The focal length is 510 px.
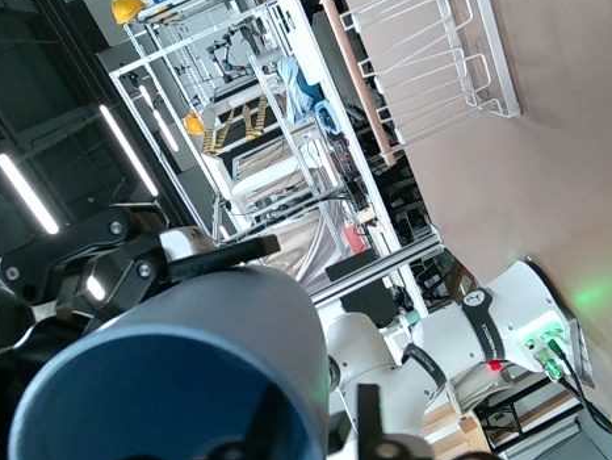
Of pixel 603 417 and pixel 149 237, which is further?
pixel 603 417

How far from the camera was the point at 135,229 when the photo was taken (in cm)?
24.8

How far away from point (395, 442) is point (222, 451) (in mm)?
40

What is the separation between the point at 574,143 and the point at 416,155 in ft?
2.671

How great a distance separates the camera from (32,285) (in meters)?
0.260

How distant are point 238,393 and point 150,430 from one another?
0.112 ft

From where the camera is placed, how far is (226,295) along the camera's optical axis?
16.8cm

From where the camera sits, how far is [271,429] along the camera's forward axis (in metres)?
0.137

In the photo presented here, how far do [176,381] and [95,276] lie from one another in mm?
74

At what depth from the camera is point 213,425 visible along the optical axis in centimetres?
19.8

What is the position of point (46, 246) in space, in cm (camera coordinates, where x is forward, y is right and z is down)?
(25.8, -12.5, 0.8)

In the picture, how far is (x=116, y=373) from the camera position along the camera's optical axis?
0.591ft

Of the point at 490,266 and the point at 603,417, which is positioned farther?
the point at 490,266

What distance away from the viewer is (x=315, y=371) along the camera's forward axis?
0.156 meters

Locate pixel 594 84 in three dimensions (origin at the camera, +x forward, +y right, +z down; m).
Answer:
(0.486, 0.292, -0.147)

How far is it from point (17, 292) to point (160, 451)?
0.121 metres

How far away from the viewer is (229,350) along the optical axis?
0.442ft

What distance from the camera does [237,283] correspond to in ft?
0.597

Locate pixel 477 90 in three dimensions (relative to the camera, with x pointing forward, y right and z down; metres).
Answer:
(0.741, 0.258, -0.211)

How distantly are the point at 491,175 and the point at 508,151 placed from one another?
0.123 m

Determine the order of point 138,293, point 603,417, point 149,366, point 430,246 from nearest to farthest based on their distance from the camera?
1. point 149,366
2. point 138,293
3. point 603,417
4. point 430,246

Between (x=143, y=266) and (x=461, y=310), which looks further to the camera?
(x=461, y=310)

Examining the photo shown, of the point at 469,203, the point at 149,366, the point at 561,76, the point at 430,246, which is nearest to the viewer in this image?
the point at 149,366
